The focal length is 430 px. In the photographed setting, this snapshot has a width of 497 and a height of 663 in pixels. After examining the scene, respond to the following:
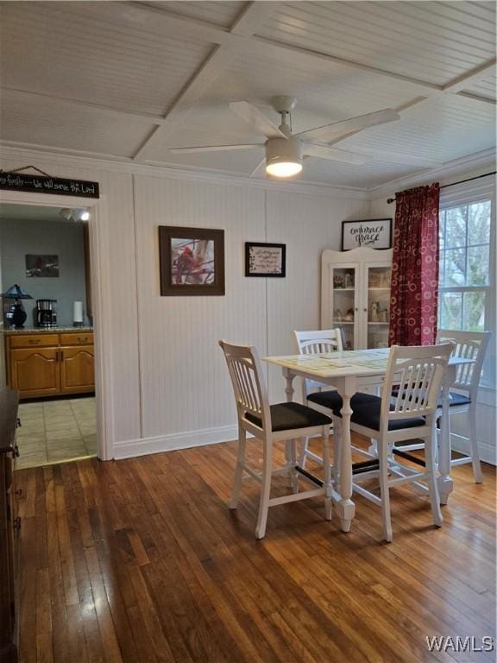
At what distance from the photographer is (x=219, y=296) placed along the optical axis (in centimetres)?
380

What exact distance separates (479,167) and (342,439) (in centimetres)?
245

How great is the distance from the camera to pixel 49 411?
16.5ft

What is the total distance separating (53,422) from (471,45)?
15.2ft

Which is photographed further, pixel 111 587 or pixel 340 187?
pixel 340 187

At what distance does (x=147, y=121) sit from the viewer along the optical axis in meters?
2.57

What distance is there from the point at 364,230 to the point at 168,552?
332 cm

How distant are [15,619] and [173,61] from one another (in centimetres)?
233

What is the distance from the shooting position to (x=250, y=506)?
2648mm

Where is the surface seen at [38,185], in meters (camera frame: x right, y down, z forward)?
(-1.50, -1.05, 3.08)

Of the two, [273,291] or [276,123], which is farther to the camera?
[273,291]

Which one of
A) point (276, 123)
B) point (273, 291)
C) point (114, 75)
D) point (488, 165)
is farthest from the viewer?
point (273, 291)

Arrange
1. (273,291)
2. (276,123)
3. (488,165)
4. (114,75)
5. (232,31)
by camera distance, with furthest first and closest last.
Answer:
1. (273,291)
2. (488,165)
3. (276,123)
4. (114,75)
5. (232,31)

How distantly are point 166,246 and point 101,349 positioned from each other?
981mm

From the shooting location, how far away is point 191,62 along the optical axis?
192 centimetres

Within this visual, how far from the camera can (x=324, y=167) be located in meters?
3.56

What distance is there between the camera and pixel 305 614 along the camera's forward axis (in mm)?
1739

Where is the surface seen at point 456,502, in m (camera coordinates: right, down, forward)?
(1.29, 1.07, 2.68)

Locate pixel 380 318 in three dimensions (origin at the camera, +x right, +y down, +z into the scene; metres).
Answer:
(1.26, -0.13, 4.12)

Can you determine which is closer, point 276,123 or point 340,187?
point 276,123

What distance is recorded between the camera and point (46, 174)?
3115 millimetres

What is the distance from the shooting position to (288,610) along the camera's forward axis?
69.3 inches

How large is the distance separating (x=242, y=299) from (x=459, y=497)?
7.44 feet
